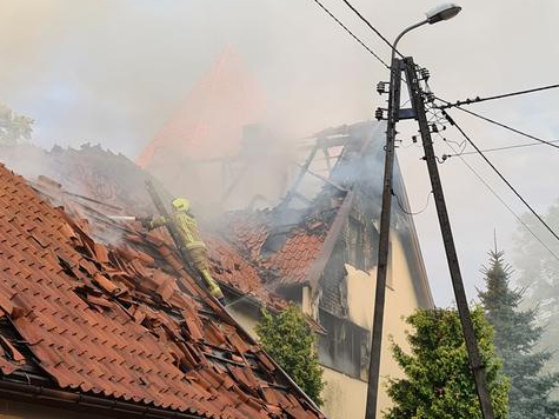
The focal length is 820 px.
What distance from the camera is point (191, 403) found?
7810mm

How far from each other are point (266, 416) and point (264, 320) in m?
4.50

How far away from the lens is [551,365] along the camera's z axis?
4339 centimetres

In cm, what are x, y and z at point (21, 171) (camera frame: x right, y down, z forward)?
(-366, -54, 1176)

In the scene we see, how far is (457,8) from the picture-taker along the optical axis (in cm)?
1031

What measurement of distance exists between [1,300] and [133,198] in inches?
300

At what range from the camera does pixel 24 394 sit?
5990mm

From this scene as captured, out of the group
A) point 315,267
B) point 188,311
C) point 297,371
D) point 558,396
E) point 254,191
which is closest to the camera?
point 188,311

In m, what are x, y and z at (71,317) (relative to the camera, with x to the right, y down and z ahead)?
(-1.89, 0.98, 7.49)

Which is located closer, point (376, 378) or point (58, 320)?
point (58, 320)

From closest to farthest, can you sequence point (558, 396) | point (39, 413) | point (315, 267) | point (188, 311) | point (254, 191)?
point (39, 413)
point (188, 311)
point (315, 267)
point (254, 191)
point (558, 396)

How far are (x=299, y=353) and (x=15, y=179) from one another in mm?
5299

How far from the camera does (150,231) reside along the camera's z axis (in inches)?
483

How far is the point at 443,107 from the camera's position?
37.4 feet

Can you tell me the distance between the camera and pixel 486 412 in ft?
31.8

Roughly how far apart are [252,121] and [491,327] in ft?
31.6

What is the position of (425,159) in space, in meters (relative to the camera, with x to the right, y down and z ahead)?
(1.94, -0.66, 10.85)

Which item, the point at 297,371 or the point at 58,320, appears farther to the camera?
the point at 297,371

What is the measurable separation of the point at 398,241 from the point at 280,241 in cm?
538

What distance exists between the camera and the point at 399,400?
11679mm

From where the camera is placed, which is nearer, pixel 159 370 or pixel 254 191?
pixel 159 370

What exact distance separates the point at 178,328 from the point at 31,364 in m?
3.04

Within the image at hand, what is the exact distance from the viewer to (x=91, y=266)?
8884 mm
